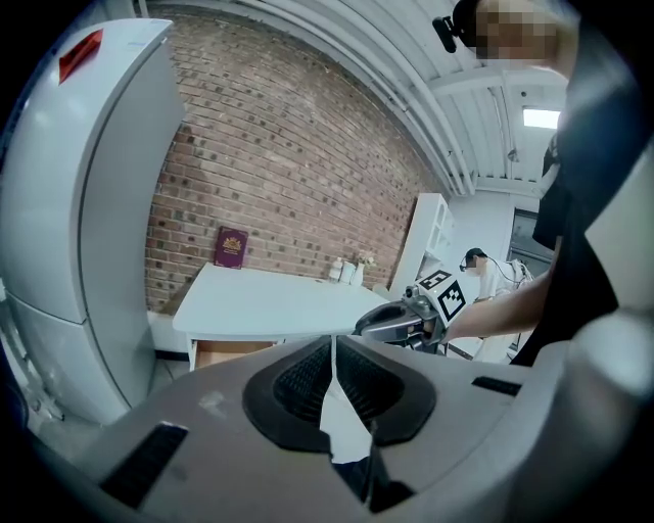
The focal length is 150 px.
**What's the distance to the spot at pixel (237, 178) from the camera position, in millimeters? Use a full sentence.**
The camera sees the spot at pixel (237, 178) at a depth of 723 mm.

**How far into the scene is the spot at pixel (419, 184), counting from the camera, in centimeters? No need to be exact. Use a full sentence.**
The z-distance from the camera to the spot at pixel (419, 184) is 163 cm.

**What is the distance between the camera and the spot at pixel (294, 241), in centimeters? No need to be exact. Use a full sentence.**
The spot at pixel (294, 241) has a depth from the camera of 102 cm.

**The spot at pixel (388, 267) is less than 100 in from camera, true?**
Yes.

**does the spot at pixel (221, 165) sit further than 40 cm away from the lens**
Yes.

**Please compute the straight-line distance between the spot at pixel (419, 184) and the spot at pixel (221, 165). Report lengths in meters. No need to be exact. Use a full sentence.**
In the real scene, the spot at pixel (419, 184) and the spot at pixel (221, 165) are separated by 2.00 m, point to point.

